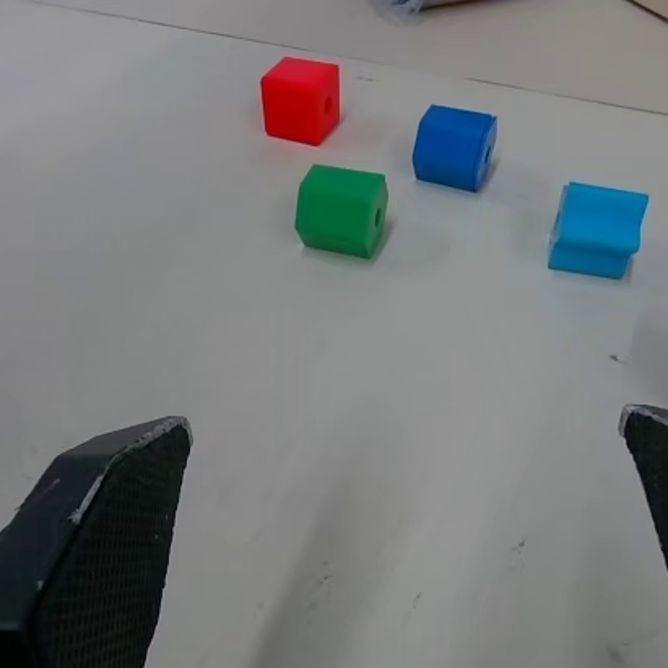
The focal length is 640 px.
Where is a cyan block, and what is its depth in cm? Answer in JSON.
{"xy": [597, 234], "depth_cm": 23.9}
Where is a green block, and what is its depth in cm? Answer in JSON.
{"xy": [340, 207], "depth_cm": 24.3}
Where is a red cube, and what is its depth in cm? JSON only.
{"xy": [301, 88], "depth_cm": 29.9}
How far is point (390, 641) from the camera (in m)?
0.158
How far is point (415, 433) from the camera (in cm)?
20.1
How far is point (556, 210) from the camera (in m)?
0.287
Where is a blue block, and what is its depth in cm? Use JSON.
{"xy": [455, 138], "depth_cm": 27.6}
